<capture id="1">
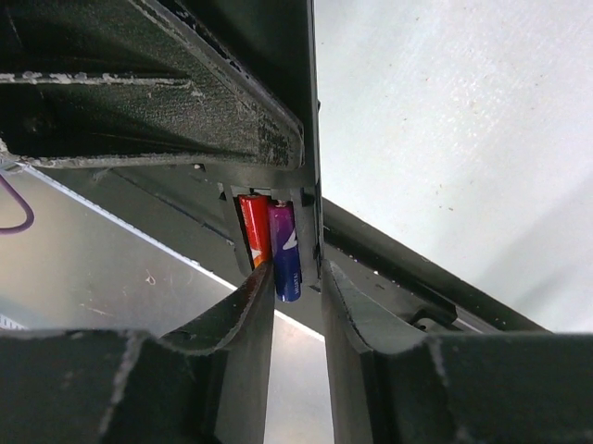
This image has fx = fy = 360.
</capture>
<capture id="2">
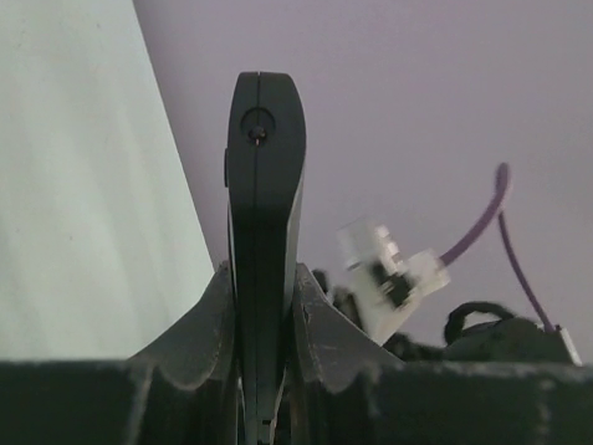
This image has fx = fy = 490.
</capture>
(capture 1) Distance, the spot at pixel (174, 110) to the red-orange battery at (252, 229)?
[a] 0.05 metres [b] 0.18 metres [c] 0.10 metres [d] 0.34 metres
a

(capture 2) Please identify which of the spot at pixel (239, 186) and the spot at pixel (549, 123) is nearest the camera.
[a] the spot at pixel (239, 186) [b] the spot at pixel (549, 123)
a

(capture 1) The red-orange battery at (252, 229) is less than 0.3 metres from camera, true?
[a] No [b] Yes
b

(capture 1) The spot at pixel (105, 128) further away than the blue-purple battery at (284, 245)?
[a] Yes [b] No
b

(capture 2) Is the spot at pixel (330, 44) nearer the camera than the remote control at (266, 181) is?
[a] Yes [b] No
b

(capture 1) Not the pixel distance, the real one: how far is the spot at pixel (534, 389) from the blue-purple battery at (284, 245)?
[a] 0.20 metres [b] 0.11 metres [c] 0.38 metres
b

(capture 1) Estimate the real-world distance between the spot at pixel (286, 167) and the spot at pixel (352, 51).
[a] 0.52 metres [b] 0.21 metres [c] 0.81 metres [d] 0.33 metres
b

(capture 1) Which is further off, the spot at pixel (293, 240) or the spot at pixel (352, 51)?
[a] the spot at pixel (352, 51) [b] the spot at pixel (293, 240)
a

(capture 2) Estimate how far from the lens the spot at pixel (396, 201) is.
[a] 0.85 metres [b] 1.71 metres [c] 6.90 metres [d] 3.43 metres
a

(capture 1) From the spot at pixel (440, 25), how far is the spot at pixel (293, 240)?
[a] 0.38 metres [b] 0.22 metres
b

